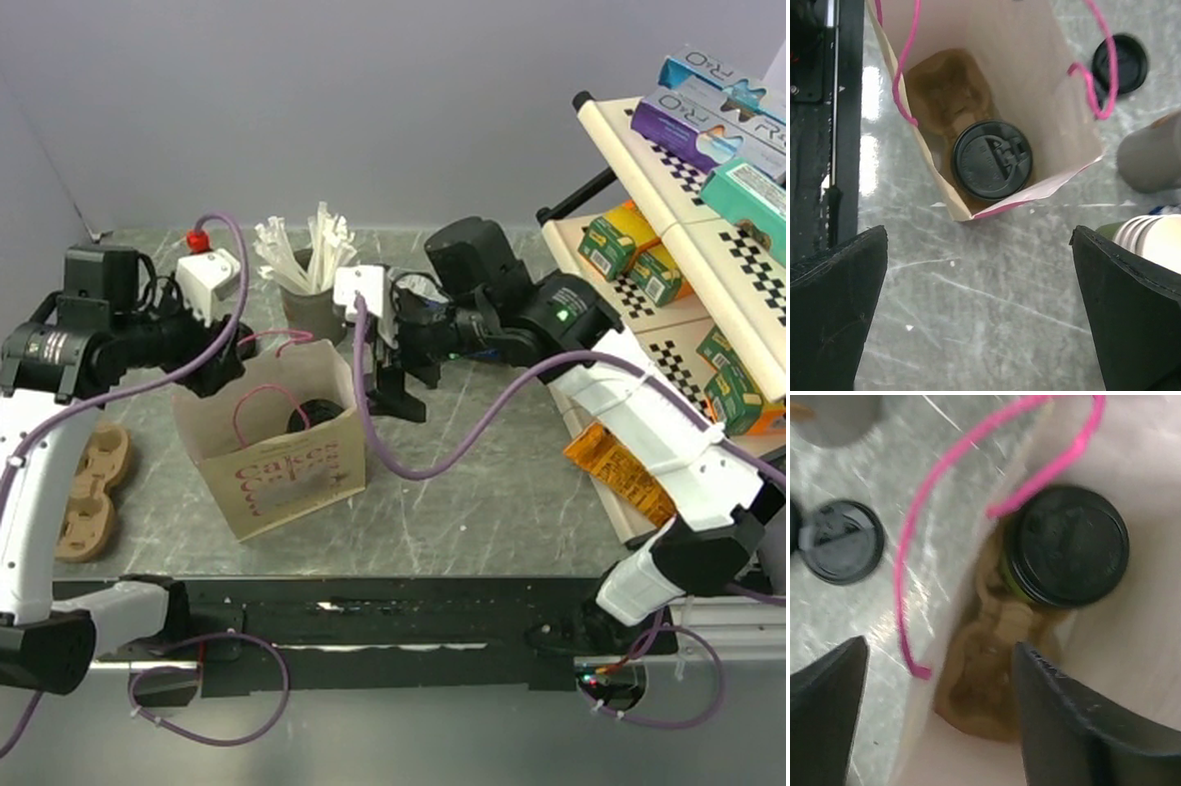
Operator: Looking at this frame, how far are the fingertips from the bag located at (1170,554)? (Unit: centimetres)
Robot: 19.3cm
